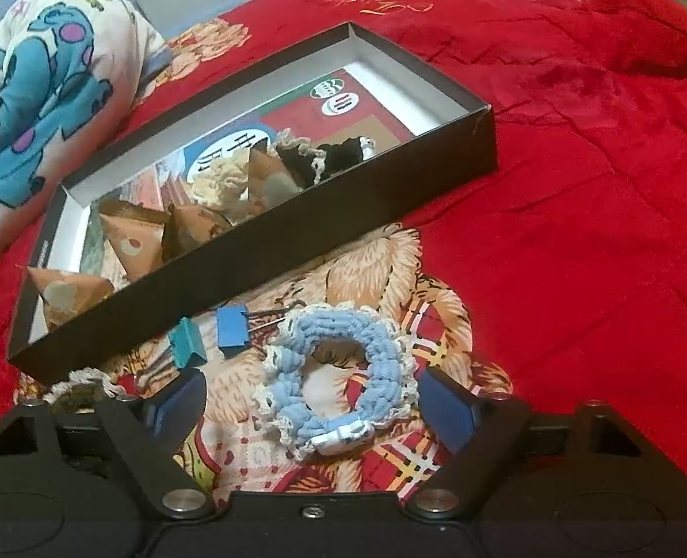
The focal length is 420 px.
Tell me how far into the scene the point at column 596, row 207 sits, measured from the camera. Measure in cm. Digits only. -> 17.9
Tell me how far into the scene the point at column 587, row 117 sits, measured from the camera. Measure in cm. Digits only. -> 22.4
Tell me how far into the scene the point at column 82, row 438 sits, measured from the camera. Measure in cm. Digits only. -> 7.4
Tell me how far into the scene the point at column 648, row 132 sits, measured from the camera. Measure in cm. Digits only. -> 20.0
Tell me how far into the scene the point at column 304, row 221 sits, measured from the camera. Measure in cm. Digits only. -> 20.8
